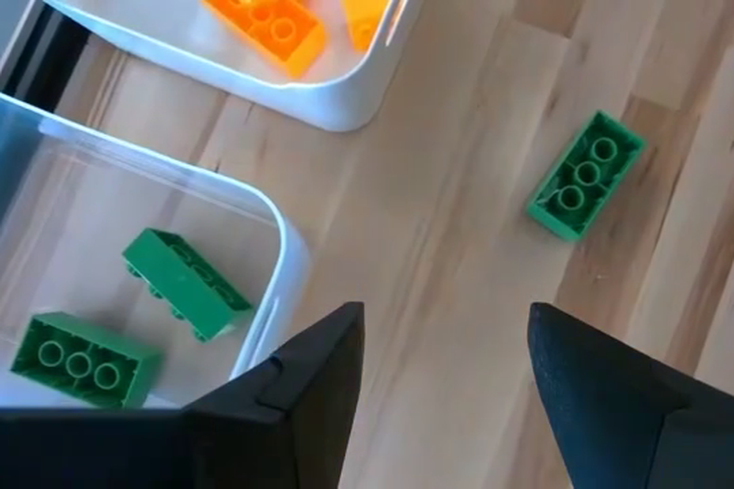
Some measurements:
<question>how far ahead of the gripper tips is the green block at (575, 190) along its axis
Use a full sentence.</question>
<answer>In the gripper's forward direction, the gap from the tips to the green block at (575, 190) measures 13.6 cm.</answer>
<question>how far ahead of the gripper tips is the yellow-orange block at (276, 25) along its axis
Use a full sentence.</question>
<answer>In the gripper's forward direction, the gap from the tips to the yellow-orange block at (276, 25) measures 16.9 cm.</answer>
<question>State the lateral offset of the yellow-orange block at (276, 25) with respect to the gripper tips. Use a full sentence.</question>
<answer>Seen from the wrist camera, the yellow-orange block at (276, 25) is offset from the fingertips by 8.5 cm left.</answer>
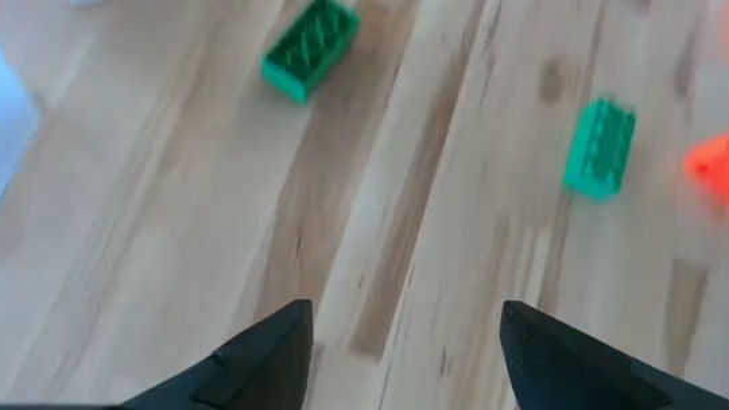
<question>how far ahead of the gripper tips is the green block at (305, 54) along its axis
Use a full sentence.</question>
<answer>In the gripper's forward direction, the gap from the tips to the green block at (305, 54) measures 18.6 cm.</answer>
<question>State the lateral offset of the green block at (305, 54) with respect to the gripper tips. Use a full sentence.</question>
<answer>Seen from the wrist camera, the green block at (305, 54) is offset from the fingertips by 5.2 cm left.</answer>
